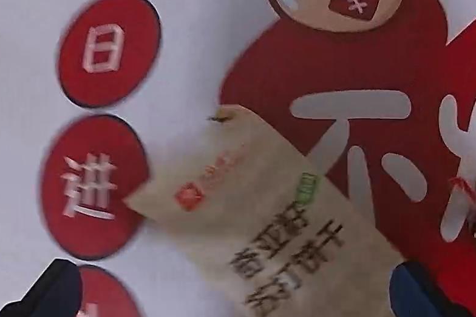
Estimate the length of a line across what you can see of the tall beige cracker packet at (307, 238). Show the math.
Real span ≈ 5.9 cm
Edges: (238, 310), (347, 199)
Apparent span = √((347 - 238)² + (310 - 199)²) = 156 px
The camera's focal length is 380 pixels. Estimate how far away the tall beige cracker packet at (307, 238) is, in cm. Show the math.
Depth = focal length · real span / apparent span = 380 · 5.9 / 156 = 14.4 cm
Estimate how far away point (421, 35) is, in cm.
15.0
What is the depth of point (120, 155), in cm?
14.7
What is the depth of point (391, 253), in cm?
13.2
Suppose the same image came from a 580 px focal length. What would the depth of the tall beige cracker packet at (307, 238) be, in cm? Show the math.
Depth = focal length · real span / apparent span = 580 · 5.9 / 156 = 21.9 cm
